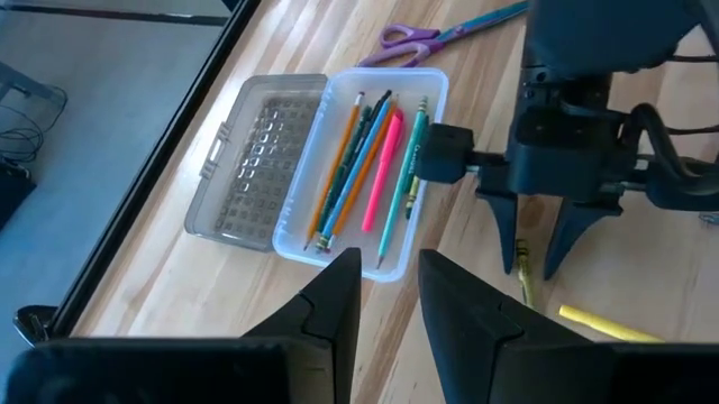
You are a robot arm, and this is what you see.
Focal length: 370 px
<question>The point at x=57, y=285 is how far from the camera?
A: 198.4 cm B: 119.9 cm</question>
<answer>A</answer>
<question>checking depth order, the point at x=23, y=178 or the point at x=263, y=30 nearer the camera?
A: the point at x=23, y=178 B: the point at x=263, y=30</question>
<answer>B</answer>
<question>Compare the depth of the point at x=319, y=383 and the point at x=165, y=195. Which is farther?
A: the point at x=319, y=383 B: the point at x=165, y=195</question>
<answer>B</answer>
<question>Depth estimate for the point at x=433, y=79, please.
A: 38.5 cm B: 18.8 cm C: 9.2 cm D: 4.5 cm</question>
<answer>A</answer>
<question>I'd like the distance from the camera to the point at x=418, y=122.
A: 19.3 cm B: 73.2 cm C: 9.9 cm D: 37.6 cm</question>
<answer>D</answer>
